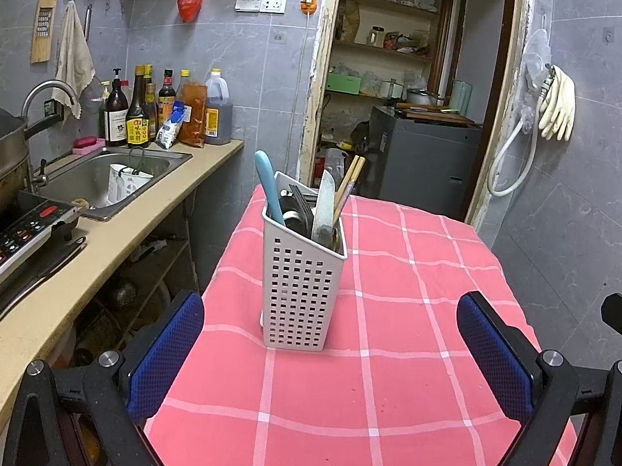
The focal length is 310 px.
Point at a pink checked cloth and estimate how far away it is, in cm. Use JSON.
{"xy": [394, 417], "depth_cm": 25.0}
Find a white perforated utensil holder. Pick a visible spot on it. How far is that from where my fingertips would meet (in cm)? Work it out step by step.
Where the fingertips would meet: pixel (330, 286), depth ≈ 13.1 cm
White perforated utensil holder: pixel (301, 272), depth ≈ 26.9 cm
Forward = object depth - fingertip depth = 26.9 - 13.1 = 13.8 cm
Right of the fingertips ≈ -2.6 cm
Down from the fingertips ≈ 2.3 cm
Distance = √(forward² + right² + down²) = √(13.8² + (-2.6)² + 2.3²) = 14.2 cm
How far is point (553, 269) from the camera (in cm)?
77.6
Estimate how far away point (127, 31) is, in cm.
83.7
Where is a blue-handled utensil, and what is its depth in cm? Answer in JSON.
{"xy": [262, 162], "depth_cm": 24.3}
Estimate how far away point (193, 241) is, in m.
1.20
